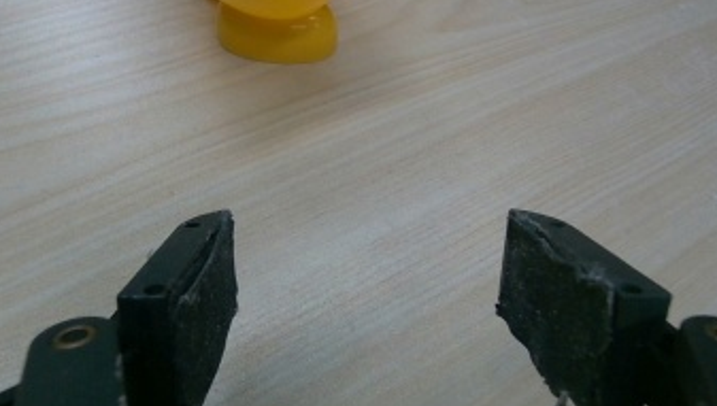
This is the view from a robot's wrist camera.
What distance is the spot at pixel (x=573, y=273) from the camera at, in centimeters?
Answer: It's about 7.7 cm away.
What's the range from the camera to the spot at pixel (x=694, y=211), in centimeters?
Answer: Close to 18.3 cm.
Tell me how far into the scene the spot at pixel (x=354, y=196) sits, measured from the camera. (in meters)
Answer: I'd estimate 0.161 m.
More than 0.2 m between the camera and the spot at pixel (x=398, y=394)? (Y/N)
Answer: N.
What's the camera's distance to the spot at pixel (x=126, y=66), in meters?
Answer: 0.178 m.
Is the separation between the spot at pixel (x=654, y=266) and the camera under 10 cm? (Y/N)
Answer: N.
